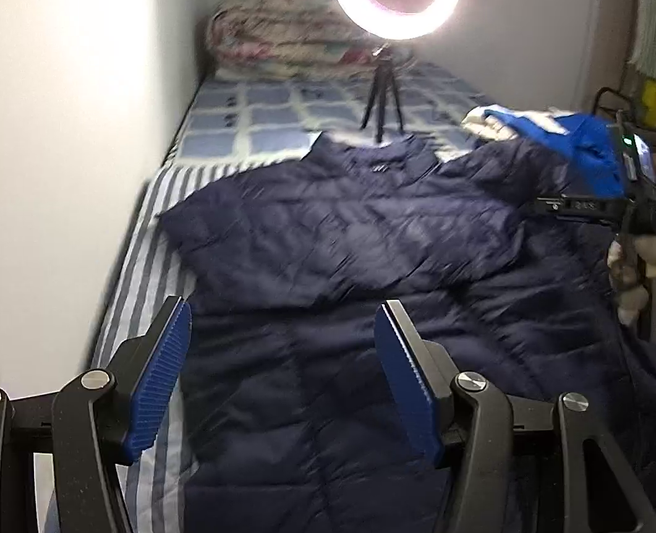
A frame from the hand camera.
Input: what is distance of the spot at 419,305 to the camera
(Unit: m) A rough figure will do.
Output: 0.40 meters
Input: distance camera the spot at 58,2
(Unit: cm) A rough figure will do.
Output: 24 centimeters
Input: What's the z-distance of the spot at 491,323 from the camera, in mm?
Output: 383 millimeters
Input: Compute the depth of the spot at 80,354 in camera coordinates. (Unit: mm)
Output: 336 millimeters
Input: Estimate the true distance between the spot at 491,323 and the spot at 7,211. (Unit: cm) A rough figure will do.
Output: 47 centimeters
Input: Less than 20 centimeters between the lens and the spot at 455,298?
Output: No
